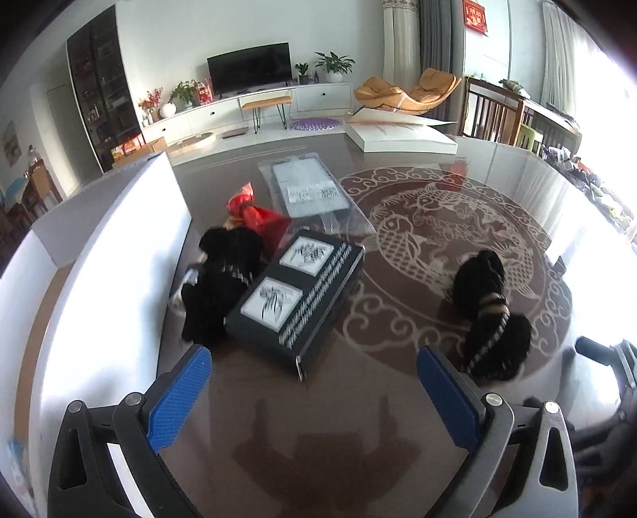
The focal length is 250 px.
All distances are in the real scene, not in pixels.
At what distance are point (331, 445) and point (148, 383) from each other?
139 millimetres

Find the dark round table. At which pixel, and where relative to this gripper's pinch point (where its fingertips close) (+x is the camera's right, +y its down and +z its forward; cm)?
(358, 418), offset (2.9, 5.4, 0.3)

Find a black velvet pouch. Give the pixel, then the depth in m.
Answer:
[225,283], 0.165 m

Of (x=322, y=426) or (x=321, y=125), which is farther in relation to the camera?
(x=321, y=125)

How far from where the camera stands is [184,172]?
398 mm

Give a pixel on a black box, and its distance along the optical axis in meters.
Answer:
[297, 297], 0.155 meters

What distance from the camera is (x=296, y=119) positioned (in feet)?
7.380

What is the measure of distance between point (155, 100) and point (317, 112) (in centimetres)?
189.3

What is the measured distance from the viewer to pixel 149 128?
192.6 cm

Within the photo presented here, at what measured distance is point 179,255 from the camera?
0.245 m

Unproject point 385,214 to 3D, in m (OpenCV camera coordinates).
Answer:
(0.082, -0.070, 0.261)

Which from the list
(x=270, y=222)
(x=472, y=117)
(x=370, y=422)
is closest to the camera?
(x=370, y=422)

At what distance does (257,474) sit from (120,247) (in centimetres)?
18.1

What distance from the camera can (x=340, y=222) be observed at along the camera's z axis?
23.7cm

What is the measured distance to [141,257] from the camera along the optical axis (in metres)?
0.170

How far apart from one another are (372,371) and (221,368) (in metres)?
0.107

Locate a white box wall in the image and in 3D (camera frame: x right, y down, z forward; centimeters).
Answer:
[131,247], at (-14.2, -2.3, 15.5)

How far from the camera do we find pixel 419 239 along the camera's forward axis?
9.12 inches

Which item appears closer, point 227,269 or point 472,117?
point 227,269

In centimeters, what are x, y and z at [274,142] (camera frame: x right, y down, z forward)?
(-7.8, -27.5, 44.5)

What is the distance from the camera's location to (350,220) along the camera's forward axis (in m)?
0.238

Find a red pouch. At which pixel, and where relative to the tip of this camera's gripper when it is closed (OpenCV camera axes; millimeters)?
[259, 217], offset (-51, -92, 97)
